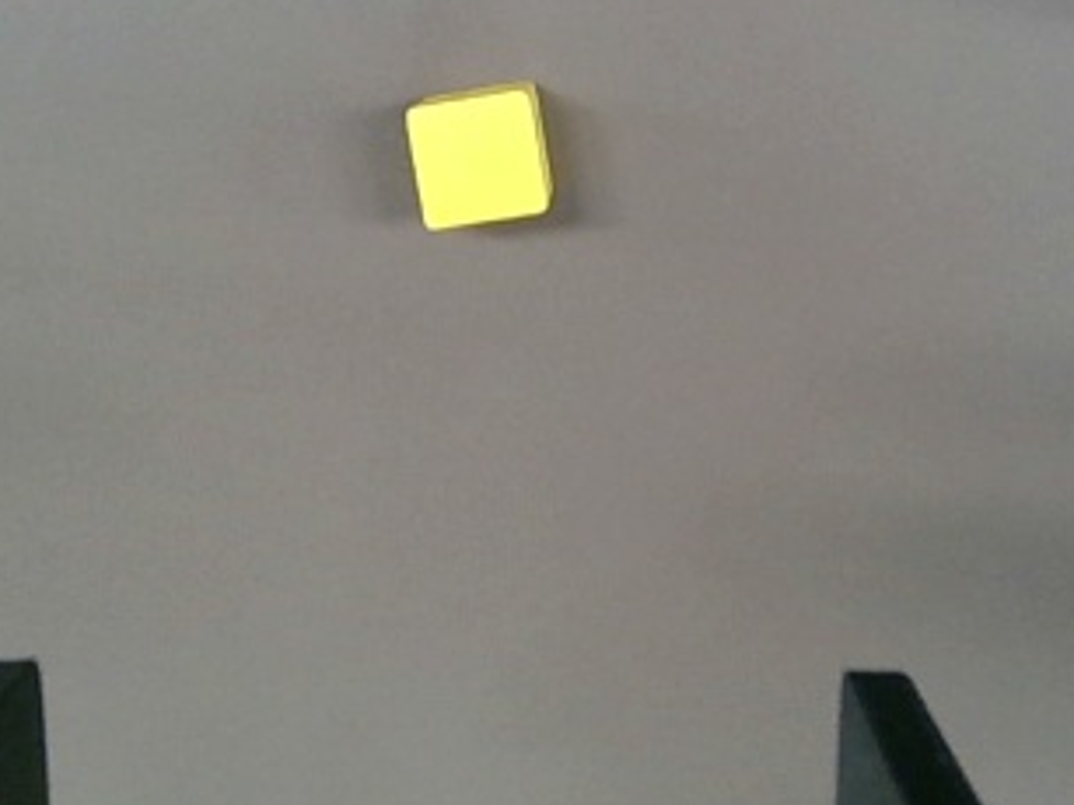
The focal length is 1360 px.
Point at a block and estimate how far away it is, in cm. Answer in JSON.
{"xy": [477, 138], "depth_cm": 53.4}
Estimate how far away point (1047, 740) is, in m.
0.613
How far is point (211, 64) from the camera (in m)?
0.582
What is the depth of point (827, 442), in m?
0.595
